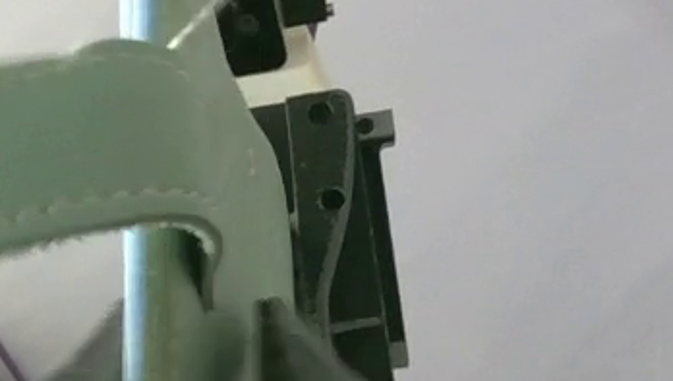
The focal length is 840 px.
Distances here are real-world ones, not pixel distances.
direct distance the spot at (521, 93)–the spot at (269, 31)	42.5 cm
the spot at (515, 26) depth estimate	69.0 cm
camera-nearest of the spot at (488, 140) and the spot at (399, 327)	The spot at (399, 327)
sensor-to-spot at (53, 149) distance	10.4 cm
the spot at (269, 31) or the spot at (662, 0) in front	The spot at (269, 31)
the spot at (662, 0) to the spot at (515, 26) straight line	10.5 cm
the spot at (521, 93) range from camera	69.1 cm
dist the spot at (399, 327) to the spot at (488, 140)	42.6 cm
